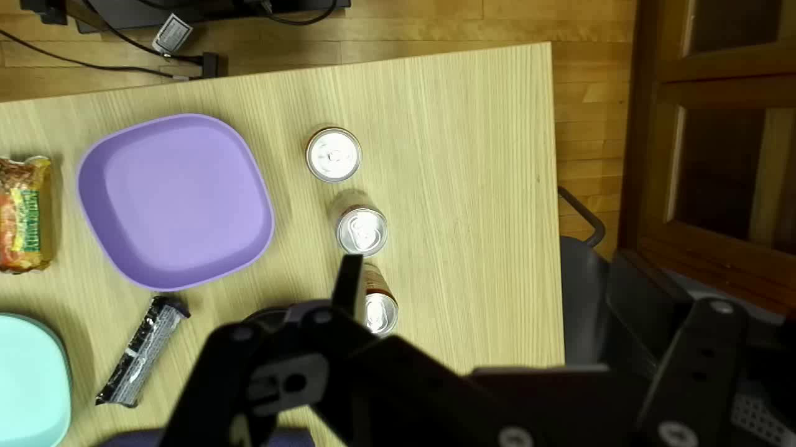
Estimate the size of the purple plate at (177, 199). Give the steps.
Actual size: about 18.7 cm
Opposite edges: (143, 122), (207, 282)
Size in the image = sqrt((207 - 143)^2 + (282 - 122)^2) = 172 px
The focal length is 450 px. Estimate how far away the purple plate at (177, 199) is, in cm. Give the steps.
Distance from the camera = focal length * actual size / size in the image = 450 * 18.7 / 172 = 48.9 cm
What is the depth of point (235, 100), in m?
0.513
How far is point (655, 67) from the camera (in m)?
1.277
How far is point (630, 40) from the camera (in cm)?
137.9
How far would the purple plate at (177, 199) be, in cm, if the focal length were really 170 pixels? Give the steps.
Distance from the camera = focal length * actual size / size in the image = 170 * 18.7 / 172 = 18.5 cm
